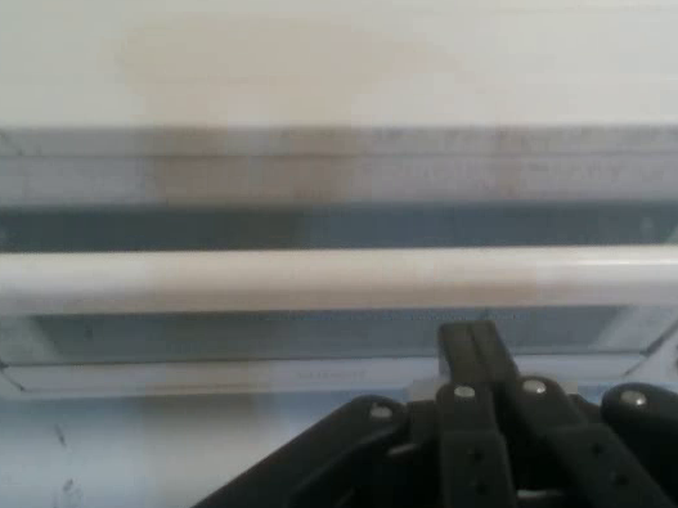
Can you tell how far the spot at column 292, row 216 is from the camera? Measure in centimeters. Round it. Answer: 32
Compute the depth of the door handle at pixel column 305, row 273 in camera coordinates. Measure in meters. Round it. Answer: 0.26
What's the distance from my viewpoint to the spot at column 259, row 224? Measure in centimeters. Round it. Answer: 33
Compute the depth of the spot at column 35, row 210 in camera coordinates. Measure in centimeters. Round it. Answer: 31
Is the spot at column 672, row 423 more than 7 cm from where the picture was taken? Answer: yep
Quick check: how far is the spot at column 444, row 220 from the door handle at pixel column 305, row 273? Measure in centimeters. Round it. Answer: 9
